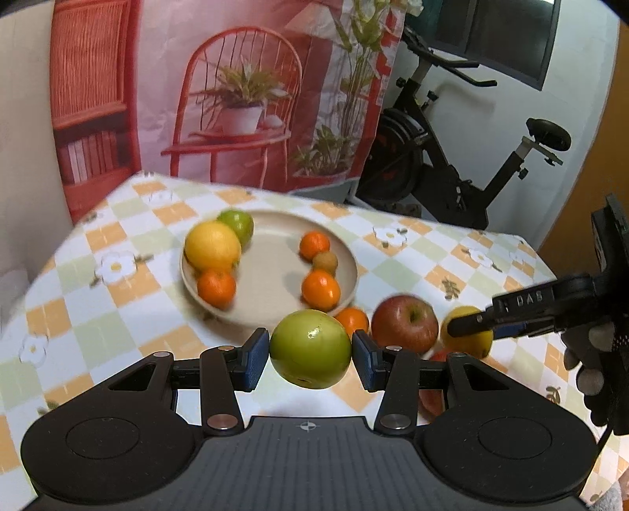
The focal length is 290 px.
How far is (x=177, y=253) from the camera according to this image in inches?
13.18

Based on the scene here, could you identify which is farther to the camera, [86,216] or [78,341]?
[86,216]

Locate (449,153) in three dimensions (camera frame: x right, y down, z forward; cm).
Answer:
(75.8, -60.2, 137.4)

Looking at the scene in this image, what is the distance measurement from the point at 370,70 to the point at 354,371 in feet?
3.881

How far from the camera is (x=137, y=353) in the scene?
0.225m

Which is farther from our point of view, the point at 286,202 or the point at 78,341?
the point at 286,202

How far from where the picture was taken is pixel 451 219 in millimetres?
1266

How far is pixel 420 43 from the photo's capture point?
1019mm

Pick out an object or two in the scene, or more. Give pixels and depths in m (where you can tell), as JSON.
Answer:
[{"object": "green fruit", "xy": [237, 223], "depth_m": 0.335}, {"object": "exercise bike", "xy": [452, 164]}, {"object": "beige plate", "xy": [271, 298], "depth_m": 0.307}, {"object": "small brown fruit", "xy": [326, 261], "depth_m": 0.335}, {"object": "lemon", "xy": [212, 245], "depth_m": 0.285}, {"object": "printed backdrop", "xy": [236, 99], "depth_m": 0.729}]

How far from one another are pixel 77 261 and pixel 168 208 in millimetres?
165

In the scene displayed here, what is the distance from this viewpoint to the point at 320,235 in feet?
1.177

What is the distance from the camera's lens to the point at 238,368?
10.1 cm

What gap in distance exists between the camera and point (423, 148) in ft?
4.049

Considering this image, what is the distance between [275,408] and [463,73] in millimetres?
1637

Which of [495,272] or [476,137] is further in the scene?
[476,137]

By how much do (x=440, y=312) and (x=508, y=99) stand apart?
1.373m

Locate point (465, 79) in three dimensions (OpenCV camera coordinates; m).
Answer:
(0.775, -0.919, 1.088)

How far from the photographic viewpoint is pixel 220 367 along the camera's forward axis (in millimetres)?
90
